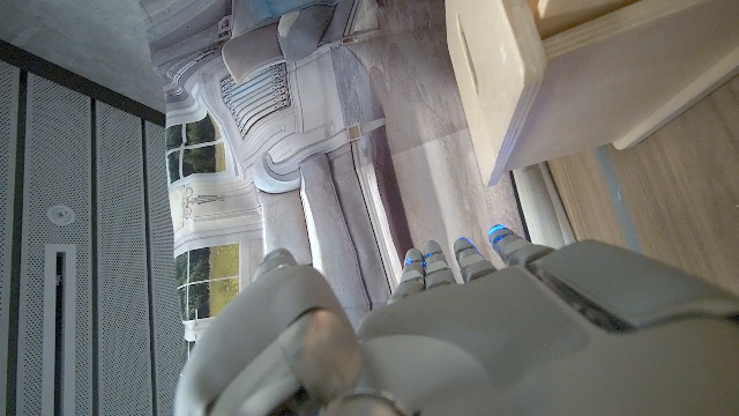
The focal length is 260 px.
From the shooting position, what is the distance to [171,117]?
2.500ft

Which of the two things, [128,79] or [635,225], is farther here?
[128,79]

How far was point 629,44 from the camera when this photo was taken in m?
0.103

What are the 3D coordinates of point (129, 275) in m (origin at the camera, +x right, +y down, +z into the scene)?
(-1.094, 0.228, 1.162)

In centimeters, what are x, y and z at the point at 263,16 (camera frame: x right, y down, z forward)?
(-28.4, -49.7, 67.9)

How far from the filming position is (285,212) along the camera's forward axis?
1.936 feet

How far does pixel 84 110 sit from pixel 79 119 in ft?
0.186

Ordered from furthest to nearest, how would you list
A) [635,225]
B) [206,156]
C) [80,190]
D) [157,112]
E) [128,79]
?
1. [157,112]
2. [128,79]
3. [80,190]
4. [206,156]
5. [635,225]

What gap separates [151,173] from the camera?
136.7 centimetres

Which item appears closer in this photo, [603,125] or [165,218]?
[603,125]

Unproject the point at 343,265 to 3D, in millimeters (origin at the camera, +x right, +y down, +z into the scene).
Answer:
(-54, 81, 507)

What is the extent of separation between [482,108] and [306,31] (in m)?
0.536

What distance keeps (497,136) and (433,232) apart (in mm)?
272

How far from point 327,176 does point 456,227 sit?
9.84 inches

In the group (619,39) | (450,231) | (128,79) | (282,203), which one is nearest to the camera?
(619,39)

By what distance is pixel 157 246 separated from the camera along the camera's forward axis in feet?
4.287

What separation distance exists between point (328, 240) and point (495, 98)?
1.364 ft

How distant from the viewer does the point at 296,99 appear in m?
0.526

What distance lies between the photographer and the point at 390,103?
0.453m

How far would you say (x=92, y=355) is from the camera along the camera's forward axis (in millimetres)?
985

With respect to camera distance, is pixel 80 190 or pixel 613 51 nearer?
pixel 613 51

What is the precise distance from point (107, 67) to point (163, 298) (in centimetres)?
101.1

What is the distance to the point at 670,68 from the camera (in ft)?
0.407
